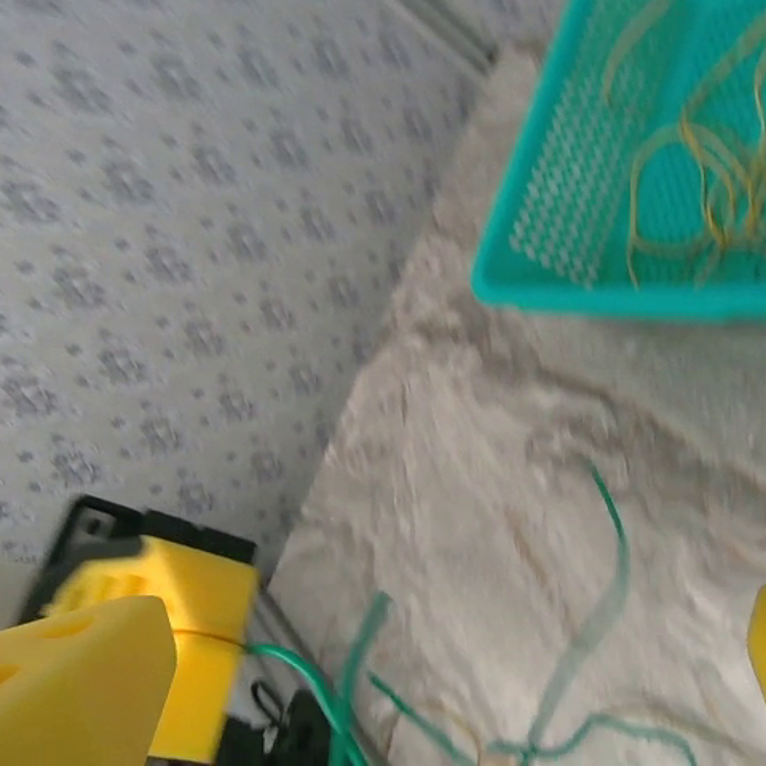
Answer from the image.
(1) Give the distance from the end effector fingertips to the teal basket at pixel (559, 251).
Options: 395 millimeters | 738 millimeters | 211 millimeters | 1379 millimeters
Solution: 395 millimeters
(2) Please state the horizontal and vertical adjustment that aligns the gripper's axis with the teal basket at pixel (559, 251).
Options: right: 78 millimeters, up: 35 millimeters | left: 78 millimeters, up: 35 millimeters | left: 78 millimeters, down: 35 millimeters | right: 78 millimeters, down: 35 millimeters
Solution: right: 78 millimeters, down: 35 millimeters
